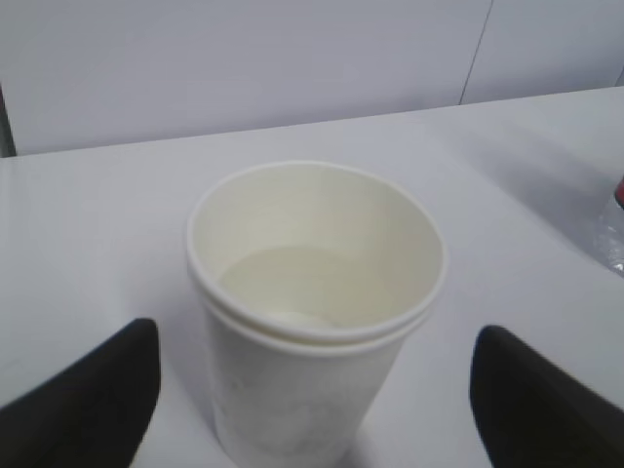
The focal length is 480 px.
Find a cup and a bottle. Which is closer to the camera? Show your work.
Cup: pixel (317, 262), depth ≈ 17.5 cm
Bottle: pixel (609, 234), depth ≈ 28.9 cm
Depths: 17.5 < 28.9
Closer to the camera: cup
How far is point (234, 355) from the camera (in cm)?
11.3
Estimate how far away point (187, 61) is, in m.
0.322
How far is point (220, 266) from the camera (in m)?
0.146
